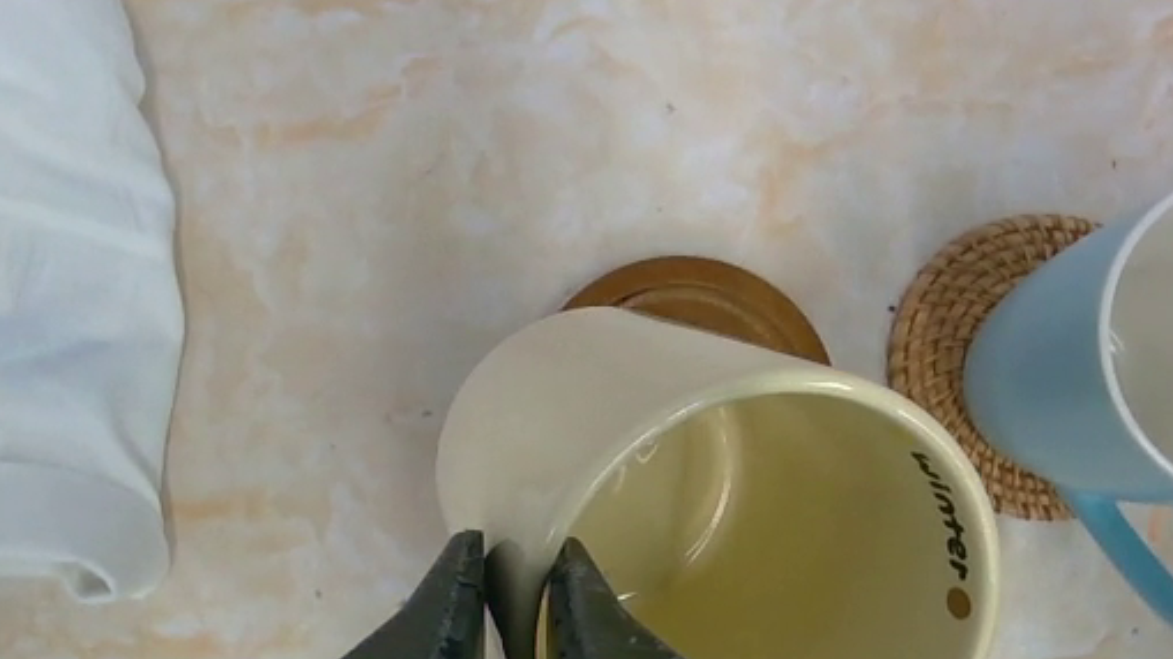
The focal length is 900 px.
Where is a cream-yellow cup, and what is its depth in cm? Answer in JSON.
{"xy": [782, 514], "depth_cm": 19.8}
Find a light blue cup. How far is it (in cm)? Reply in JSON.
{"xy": [1105, 369], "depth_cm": 20.9}
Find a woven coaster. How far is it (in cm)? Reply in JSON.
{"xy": [975, 270], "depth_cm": 31.5}
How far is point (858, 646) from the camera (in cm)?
17.1
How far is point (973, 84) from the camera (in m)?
0.32
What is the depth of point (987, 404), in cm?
29.0
